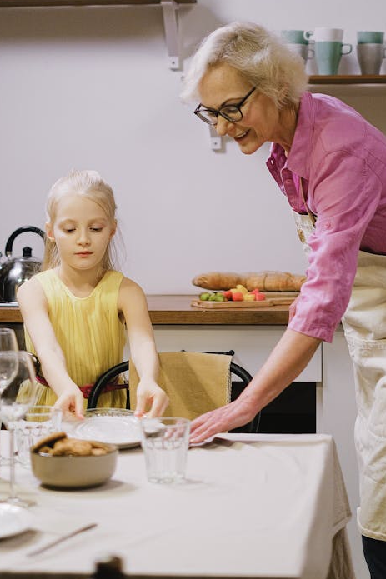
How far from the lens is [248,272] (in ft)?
11.2

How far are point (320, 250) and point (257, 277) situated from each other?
54.3 inches

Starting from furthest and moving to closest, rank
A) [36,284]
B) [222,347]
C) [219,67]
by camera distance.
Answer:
[222,347]
[36,284]
[219,67]

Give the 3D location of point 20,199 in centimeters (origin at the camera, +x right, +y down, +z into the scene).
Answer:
(-57, -30, 356)

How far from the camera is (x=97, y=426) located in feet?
6.13

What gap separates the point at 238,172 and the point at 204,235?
0.23m

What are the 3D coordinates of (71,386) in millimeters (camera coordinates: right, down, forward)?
(-238, 190, 2122)

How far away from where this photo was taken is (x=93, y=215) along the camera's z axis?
2.33 metres

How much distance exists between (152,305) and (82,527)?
1804mm

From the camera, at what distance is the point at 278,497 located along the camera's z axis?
152cm

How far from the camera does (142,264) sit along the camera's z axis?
350 centimetres

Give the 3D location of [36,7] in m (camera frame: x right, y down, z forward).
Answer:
(-0.51, -0.92, 3.47)

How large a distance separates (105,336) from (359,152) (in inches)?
29.2

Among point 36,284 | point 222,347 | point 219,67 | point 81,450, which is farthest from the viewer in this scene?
point 222,347

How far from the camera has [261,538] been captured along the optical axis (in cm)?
131

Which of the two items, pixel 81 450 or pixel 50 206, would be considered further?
pixel 50 206

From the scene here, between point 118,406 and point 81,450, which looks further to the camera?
point 118,406

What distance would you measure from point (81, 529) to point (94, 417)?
57cm

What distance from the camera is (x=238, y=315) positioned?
2989 millimetres

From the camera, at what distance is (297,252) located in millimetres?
3455

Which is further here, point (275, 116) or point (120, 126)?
point (120, 126)

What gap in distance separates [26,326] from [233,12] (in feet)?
5.00

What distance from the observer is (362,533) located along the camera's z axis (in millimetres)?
2175
